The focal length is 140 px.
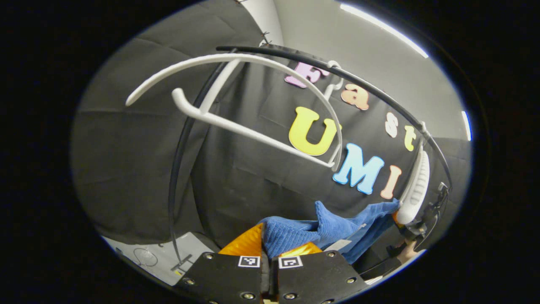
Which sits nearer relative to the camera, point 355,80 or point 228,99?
point 355,80

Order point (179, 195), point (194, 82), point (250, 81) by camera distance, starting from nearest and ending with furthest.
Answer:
point (194, 82)
point (179, 195)
point (250, 81)

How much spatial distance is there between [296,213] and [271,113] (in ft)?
2.54

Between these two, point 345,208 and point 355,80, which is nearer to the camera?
point 355,80

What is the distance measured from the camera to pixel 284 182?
81.6 cm

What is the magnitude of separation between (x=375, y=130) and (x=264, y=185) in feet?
3.16

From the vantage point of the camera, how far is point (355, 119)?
2.720 ft

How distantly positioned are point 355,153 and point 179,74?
1.19 metres

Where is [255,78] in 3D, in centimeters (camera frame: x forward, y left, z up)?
(80.0, 9.6, 59.4)

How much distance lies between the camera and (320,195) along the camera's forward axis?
2.640ft

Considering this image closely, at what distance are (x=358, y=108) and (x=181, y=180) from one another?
1377 mm

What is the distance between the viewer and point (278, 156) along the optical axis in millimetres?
820

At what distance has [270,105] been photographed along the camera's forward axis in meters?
0.84

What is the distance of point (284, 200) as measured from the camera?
812 millimetres

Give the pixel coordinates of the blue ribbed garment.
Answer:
(320, 232)

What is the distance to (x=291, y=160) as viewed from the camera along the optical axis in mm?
820

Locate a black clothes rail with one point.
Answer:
(379, 90)

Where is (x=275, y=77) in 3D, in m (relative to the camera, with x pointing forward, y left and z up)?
(0.841, -0.045, 0.637)

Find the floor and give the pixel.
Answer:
[168, 257]

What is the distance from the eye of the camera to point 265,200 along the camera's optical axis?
81.6cm
